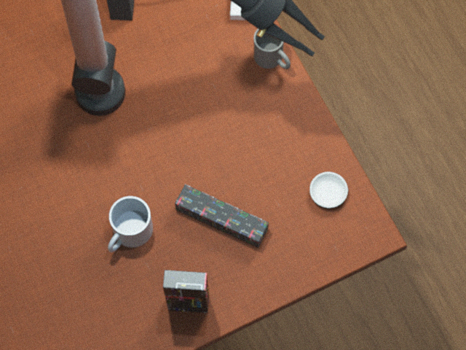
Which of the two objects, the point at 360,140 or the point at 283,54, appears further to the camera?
the point at 360,140

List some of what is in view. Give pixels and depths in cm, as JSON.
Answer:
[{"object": "mug", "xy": [269, 52], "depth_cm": 274.7}]

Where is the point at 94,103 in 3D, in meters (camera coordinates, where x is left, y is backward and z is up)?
(0.306, -2.759, 0.158)

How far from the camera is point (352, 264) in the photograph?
8.711 feet

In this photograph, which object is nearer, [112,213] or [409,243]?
[112,213]

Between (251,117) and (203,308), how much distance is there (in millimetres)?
459

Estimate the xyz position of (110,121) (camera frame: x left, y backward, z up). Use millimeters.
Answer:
(273, -2781, 119)

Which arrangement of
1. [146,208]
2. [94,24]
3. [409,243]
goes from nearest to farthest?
1. [94,24]
2. [146,208]
3. [409,243]

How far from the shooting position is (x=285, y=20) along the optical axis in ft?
12.02

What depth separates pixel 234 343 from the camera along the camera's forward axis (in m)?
3.31

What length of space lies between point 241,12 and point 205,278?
524 millimetres

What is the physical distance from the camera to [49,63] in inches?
111.62

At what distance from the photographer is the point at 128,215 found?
269.6 centimetres

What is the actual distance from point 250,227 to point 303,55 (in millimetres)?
1091

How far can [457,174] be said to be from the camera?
11.422 feet

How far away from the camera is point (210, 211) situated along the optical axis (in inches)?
104.62

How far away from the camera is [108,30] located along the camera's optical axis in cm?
286.3

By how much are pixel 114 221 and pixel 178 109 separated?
30.1cm
